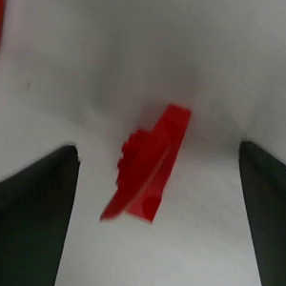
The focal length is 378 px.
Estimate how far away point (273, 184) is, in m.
0.101
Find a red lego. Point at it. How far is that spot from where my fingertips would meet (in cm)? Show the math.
Where the fingertips would meet: pixel (159, 149), depth ≈ 14.9 cm
Red lego: pixel (149, 175), depth ≈ 13.1 cm
Ahead = object depth - fingertip depth = 13.1 - 14.9 = -1.8 cm
Right of the fingertips ≈ -0.3 cm
Down from the fingertips ≈ 0.7 cm
Total distance = √(ahead² + right² + down²) = √((-1.8)² + (-0.3)² + 0.7²) = 2.0 cm
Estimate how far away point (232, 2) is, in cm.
13.3
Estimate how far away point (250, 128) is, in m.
0.148
